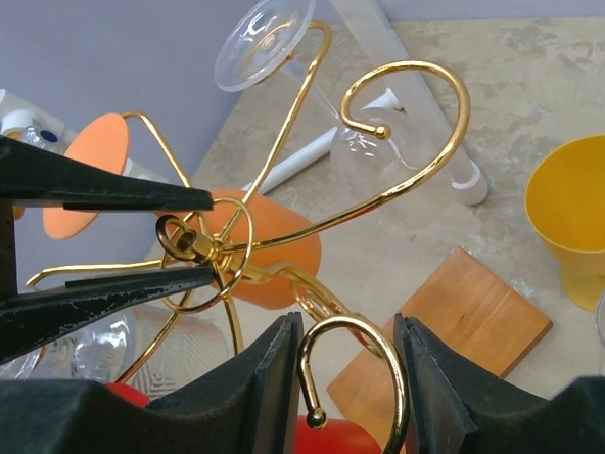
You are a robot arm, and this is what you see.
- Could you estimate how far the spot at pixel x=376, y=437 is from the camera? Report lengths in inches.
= 16.7
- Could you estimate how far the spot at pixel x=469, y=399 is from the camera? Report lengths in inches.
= 2.7
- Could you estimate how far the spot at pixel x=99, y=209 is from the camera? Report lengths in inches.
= 6.8
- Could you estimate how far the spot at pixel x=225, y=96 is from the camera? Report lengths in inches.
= 34.0
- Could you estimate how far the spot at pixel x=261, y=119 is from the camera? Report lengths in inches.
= 31.1
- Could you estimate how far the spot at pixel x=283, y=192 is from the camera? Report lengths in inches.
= 26.6
